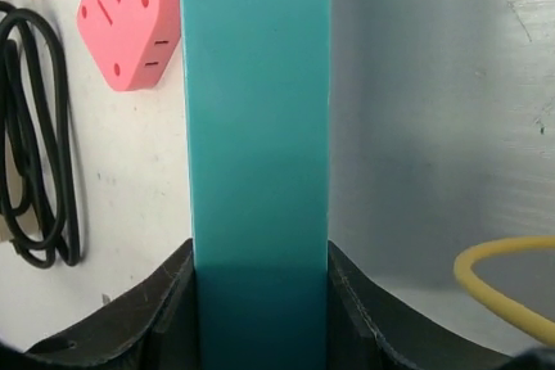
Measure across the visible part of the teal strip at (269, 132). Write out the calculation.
Actual size ~ 3.1 cm
Edges: (189, 132), (328, 132)
Size in the image = 328 - 189 = 139 px
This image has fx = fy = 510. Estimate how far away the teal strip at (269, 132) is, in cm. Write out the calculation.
Depth = focal length * actual size / size in the image = 510 * 3.1 / 139 = 11.4 cm
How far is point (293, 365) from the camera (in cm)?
12.2
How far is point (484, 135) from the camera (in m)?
0.129
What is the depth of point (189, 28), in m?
0.109
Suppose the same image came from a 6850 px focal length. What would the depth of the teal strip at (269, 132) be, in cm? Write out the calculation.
Depth = focal length * actual size / size in the image = 6850 * 3.1 / 139 = 152.8 cm
